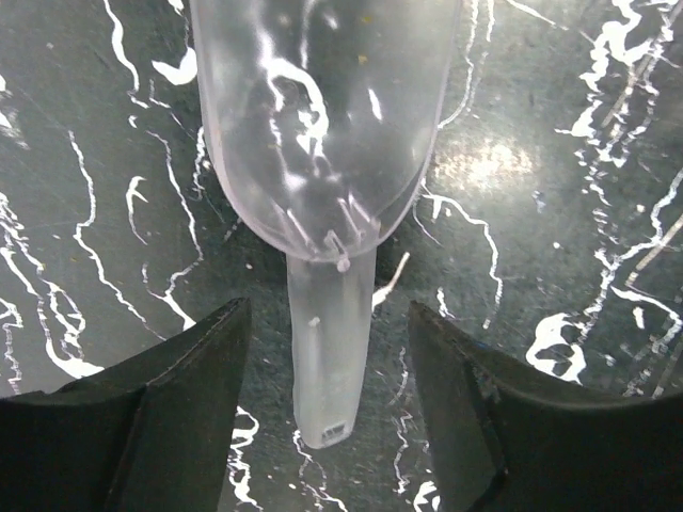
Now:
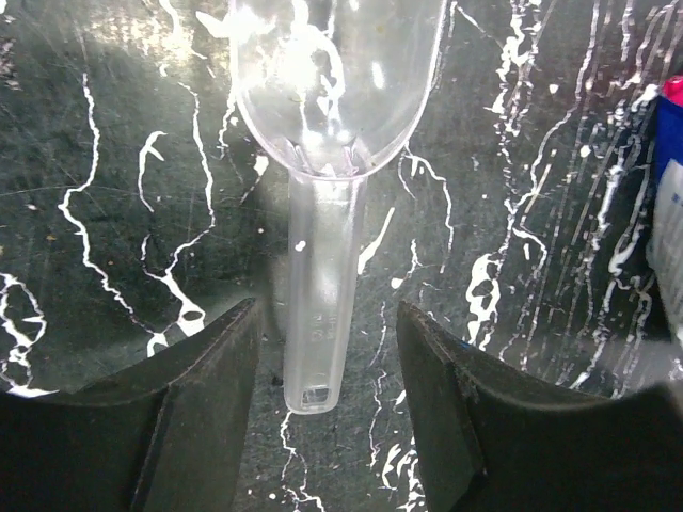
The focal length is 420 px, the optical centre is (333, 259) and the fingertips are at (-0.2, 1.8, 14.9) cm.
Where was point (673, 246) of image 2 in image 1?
out of view
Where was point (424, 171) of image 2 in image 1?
[452, 213]
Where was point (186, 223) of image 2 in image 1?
[176, 255]
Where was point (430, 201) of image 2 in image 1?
[464, 248]
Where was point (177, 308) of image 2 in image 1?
[180, 323]
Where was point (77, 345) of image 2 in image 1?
[109, 338]
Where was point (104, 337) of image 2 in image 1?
[126, 336]
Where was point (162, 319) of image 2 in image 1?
[169, 329]
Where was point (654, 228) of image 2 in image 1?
out of view
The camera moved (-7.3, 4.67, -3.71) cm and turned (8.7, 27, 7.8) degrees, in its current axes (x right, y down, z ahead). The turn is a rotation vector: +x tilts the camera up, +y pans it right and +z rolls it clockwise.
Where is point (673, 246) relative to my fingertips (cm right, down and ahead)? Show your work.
Same point in image 1: out of view, so can't triangulate
Depth by eye ≈ 26.5 cm
Right of the camera ≈ 21.9 cm
Down from the camera ≈ -0.8 cm
From the fingertips = (right, down, depth) - fingertips = (21.9, -0.8, 26.5) - (-0.2, 1.8, 14.9) = (22.1, -2.6, 11.6) cm
Between the fingers? no
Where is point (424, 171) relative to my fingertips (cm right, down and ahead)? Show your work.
Same point in image 1: (452, 213)
Lens distortion: small
Without the rotation = (452, 213) rotated by (-8.7, -27, -7.8) degrees = (247, 276)
Shift in x = 247 - 424 = -177 px
Pixels from centre = 247 - 333 = -86 px
Depth = (focal length × move right - pixels from centre × move ahead) / shift = (420 × (-7.3) - (-86) × (-3.71)) / (-177) = (-3066 - 319.06) / (-177) = -3385.06 / (-177) = 19.1 cm
Right of the camera = (x - centre x) × depth / focal length = (424 - 333) × 19.1 / 420 = 4.1 cm
Down from the camera = (y - centre y) × depth / focal length = (171 - 259) × 19.1 / 420 = -4.0 cm
From the fingertips = (right, down, depth) - fingertips = (4.1, -4.0, 19.1) - (-0.2, 1.8, 14.9) = (4.3, -5.8, 4.2) cm
Between the fingers? no
